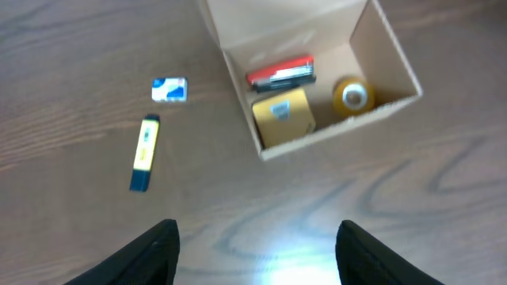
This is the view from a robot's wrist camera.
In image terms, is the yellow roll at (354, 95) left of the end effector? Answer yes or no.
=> No.
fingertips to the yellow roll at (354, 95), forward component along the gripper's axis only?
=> 11.4 in.
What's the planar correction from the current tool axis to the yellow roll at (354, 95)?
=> 5.6 in right and 1.1 in down.
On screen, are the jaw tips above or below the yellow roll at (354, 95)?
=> Below.
